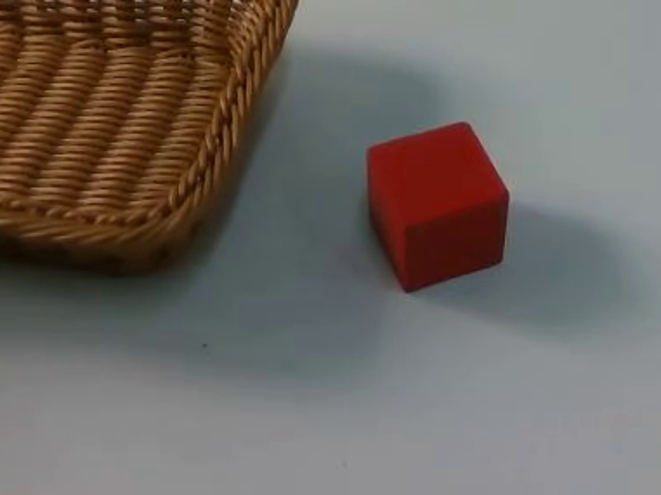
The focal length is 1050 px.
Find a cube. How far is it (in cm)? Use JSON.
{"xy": [436, 207], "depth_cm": 44.6}
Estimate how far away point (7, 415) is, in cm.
44.4
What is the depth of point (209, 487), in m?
0.42
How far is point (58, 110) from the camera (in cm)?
54.8
